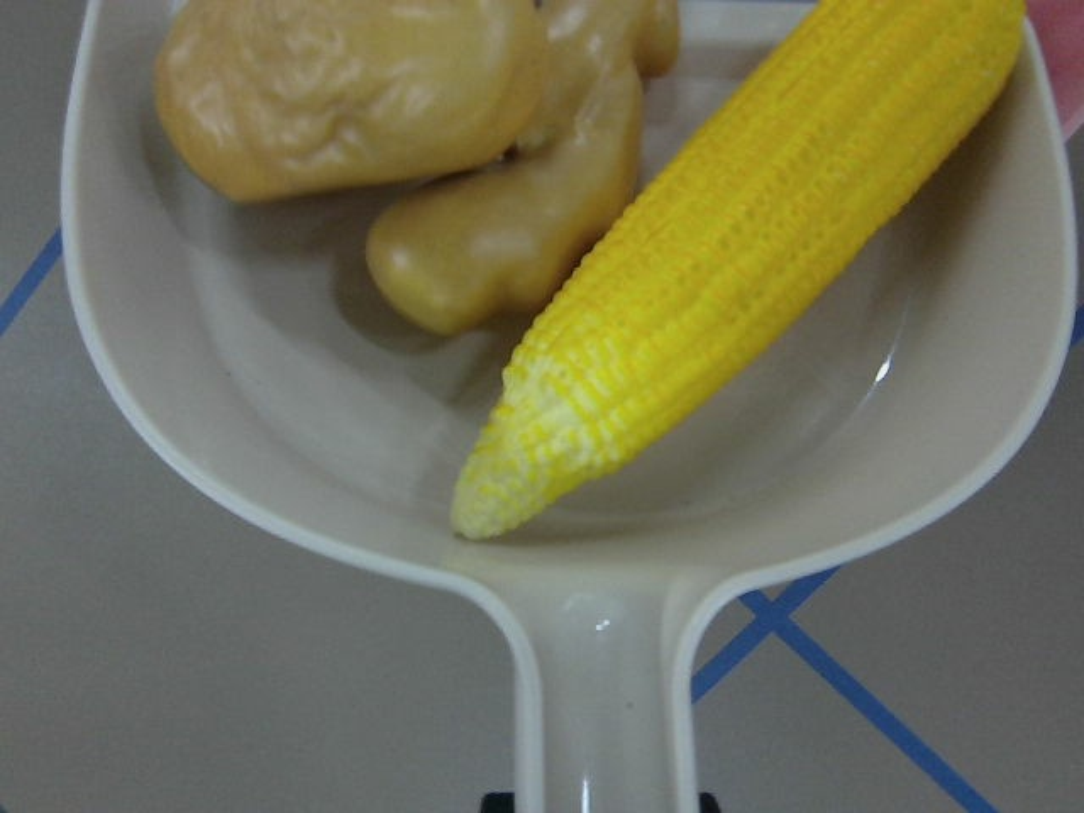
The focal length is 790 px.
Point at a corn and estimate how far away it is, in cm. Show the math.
Position in the image: (856, 109)
Edge pixels: (651, 183), (797, 319)
Apparent span = sqrt((797 - 651)^2 + (319 - 183)^2) = 200 px
True span: about 4.2 cm
Distance = focal length * true span / apparent span = 790 * 4.2 / 200 = 16.6 cm
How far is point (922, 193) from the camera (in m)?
0.195
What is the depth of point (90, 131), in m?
0.161
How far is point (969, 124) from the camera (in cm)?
16.9
